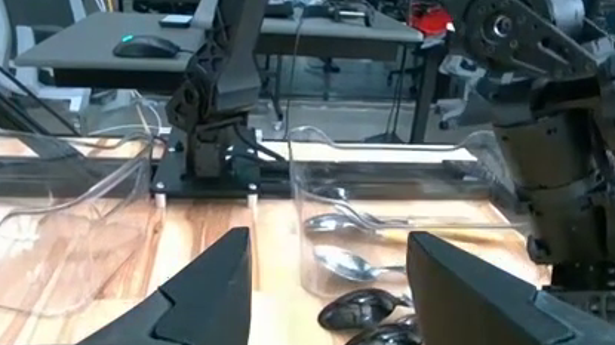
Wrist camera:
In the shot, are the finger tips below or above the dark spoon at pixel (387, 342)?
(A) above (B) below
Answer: (A) above
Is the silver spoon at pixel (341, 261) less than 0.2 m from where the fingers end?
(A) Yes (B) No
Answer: (B) No
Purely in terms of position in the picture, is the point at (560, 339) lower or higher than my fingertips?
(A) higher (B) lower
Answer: (B) lower
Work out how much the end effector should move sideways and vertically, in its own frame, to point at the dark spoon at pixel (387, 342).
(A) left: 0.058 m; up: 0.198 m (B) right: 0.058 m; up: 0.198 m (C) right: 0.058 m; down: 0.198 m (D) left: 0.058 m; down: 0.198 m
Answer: (C) right: 0.058 m; down: 0.198 m
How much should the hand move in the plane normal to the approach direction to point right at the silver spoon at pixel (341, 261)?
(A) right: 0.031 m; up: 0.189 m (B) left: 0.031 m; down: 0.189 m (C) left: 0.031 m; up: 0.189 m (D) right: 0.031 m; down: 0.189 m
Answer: (D) right: 0.031 m; down: 0.189 m
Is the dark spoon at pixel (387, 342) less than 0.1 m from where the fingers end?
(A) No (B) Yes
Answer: (A) No
